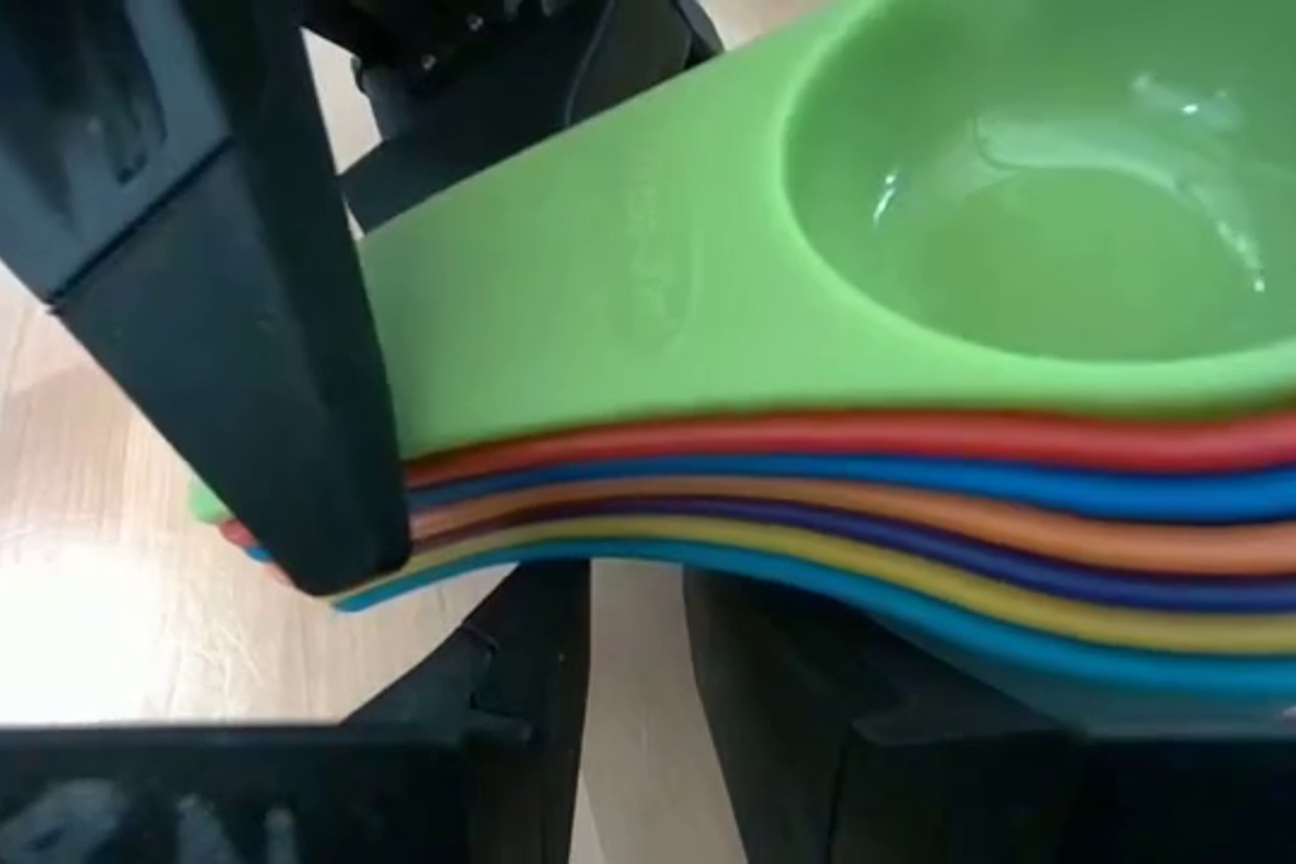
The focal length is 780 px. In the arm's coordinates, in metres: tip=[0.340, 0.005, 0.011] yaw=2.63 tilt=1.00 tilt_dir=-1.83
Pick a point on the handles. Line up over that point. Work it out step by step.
Handles: at (529, 457)
Going straight down, the gripper lands at: (649, 566)
Offset right in the image: about 0.002 m
Offset up in the image: about -0.009 m (as if seen from straight overhead; perspective puts the point's pixel above the landing spot)
Image right, in the arm's axes = (cos(yaw), sin(yaw)) = (cos(2.63), sin(2.63)) = (-0.872, 0.490)
Image up, in the arm's axes = (-sin(yaw), cos(yaw)) = (-0.490, -0.872)
Move = offset right * image right + offset up * image up = 0.002 * (-0.872, 0.490) + (-0.009) * (-0.490, -0.872) = (0.003, 0.009) m
New position = tip + move = (0.340, 0.005) + (0.003, 0.009) = (0.343, 0.014) m
Length of the move = sqrt(0.003^2 + 0.009^2) = 0.009 m
Lined up before the move (within 0.02 m)? 0.009 < 0.02, so yes
